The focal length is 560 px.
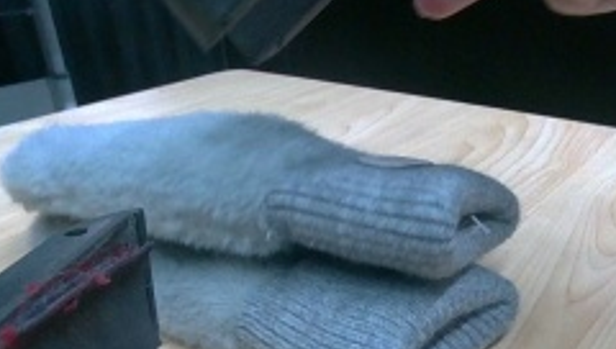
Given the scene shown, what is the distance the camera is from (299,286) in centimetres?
18.3

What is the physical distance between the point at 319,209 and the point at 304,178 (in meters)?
0.02

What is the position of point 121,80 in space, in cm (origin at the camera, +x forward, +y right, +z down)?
(185.6, -57.8, -29.1)

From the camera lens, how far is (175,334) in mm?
211

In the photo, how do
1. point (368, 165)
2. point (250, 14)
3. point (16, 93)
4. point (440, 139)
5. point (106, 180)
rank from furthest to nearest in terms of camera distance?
point (16, 93)
point (440, 139)
point (106, 180)
point (250, 14)
point (368, 165)

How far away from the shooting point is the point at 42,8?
161.3cm

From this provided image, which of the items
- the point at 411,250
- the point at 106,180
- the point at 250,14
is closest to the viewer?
the point at 411,250

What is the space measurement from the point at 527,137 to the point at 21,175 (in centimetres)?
32.0

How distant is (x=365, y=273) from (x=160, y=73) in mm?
1855

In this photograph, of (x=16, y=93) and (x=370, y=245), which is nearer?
(x=370, y=245)

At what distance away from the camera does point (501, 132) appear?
414 millimetres

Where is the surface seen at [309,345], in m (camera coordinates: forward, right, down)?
(0.162, 0.001, 0.050)

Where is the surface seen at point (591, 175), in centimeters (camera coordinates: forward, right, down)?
(32.7, 17.5, 0.0)

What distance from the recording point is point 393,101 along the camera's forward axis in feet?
1.67

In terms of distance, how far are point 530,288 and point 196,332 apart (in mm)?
135

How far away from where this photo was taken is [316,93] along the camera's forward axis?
54.8 centimetres

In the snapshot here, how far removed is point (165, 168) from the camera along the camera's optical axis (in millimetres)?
218

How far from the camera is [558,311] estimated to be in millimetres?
207

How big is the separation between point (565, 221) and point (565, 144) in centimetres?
12.3

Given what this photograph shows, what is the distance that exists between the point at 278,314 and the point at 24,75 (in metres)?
1.71

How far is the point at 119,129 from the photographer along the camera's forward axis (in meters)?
0.26

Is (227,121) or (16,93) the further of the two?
(16,93)

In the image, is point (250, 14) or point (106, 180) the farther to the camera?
point (106, 180)
